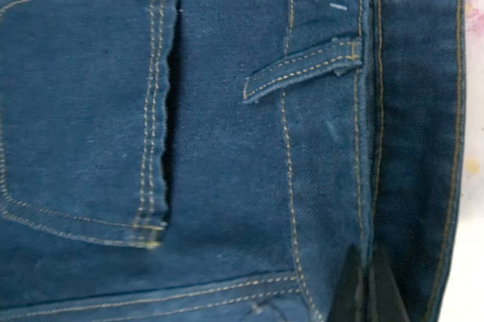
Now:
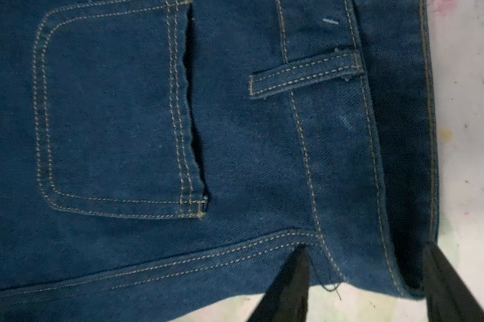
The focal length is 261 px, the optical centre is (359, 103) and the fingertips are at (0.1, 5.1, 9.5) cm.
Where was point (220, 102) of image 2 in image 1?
[214, 109]
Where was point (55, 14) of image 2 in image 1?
out of view
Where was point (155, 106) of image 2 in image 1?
[128, 108]
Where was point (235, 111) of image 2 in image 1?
[228, 119]
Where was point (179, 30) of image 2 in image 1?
[165, 23]
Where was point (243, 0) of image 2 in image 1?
out of view
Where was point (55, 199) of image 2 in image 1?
[7, 206]
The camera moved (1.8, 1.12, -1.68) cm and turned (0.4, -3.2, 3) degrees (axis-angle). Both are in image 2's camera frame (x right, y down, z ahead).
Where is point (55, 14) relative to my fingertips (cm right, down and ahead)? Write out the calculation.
In image 1: out of view, so can't triangulate
Estimated depth: about 16.3 cm
Right of the camera: about -19.0 cm
Down from the camera: about -5.2 cm
Offset = (right, down, depth) - fingertips = (-19.0, -5.2, 16.3) - (0.1, 5.1, 9.5) = (-19.1, -10.3, 6.8) cm
Between the fingers? no
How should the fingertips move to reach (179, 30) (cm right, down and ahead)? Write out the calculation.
In image 1: (165, 23)
Lens distortion: small
With the camera's turn undone = (165, 23) rotated by (-0.4, 3.2, -3) degrees = (183, 38)
Parallax in y = 38 - 30 = 8 px, too small to triangulate
Estimated depth: about 15.2 cm
Right of the camera: about -10.5 cm
Down from the camera: about -4.0 cm
Offset = (right, down, depth) - fingertips = (-10.5, -4.0, 15.2) - (0.1, 5.1, 9.5) = (-10.6, -9.1, 5.7) cm
Between the fingers? no
